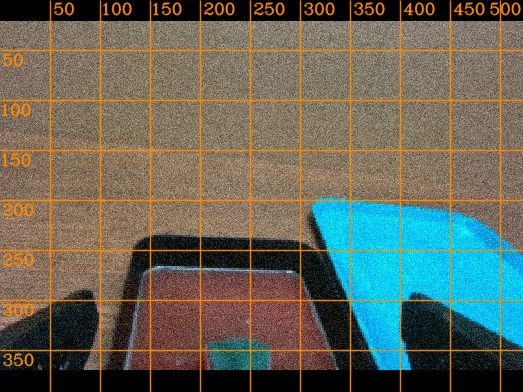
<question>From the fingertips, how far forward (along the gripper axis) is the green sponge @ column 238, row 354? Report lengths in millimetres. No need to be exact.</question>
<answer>around 84 millimeters</answer>
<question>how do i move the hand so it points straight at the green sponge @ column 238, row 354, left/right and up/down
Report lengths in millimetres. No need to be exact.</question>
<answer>left 8 millimeters and down 132 millimeters</answer>
